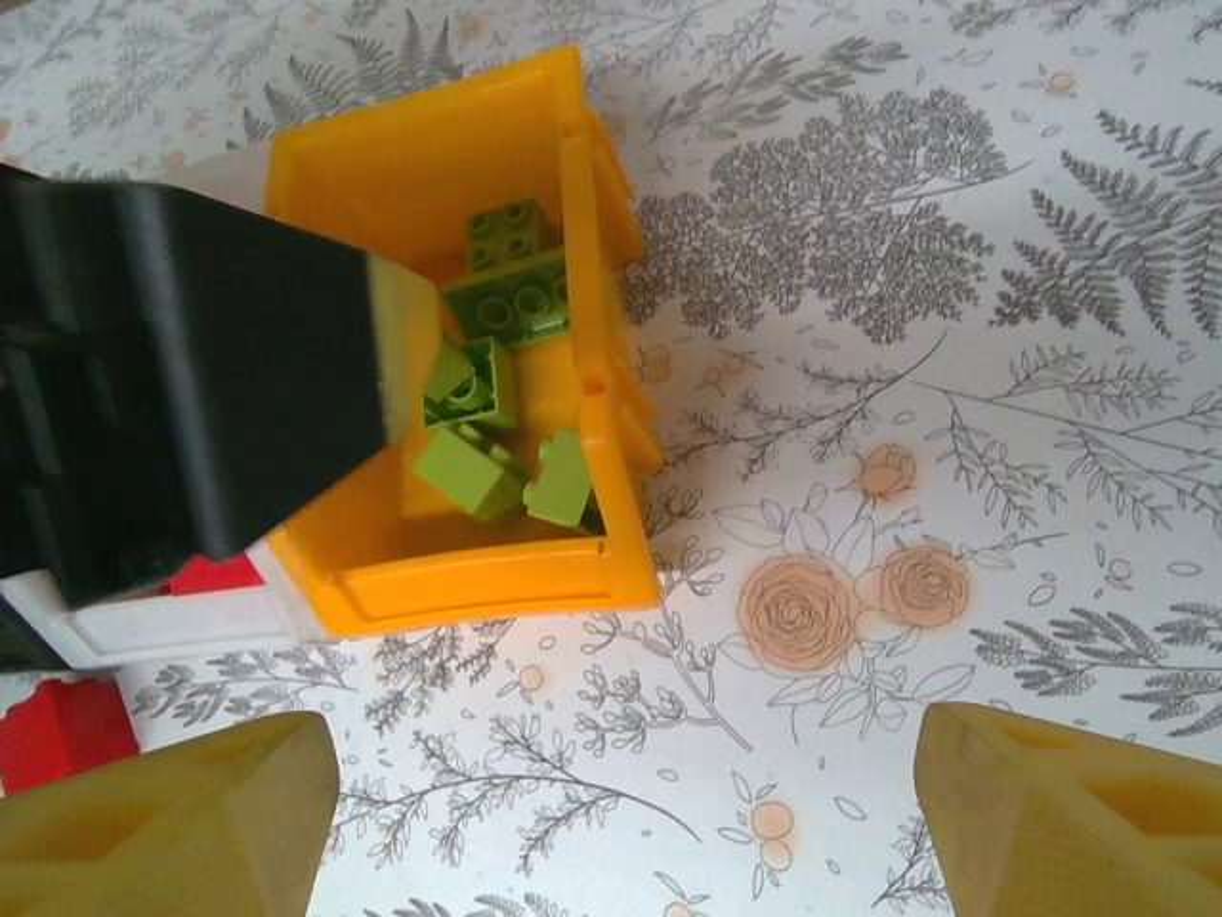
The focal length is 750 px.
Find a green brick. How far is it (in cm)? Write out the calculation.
Location: (516, 304)
Edge pixels: (500, 265), (524, 344)
Size in pixels = sqrt((524 - 500)^2 + (344 - 265)^2) = 83 px
Physical size ≈ 3.3 cm
Depth = focal length * physical size / size in pixels = 750 * 3.3 / 83 = 29.8 cm
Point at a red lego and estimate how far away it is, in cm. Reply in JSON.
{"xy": [69, 730], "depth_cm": 29.1}
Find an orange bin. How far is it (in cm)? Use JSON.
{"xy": [388, 180], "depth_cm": 28.2}
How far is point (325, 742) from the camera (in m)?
0.093
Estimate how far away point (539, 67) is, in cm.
24.4
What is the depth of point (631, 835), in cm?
24.5
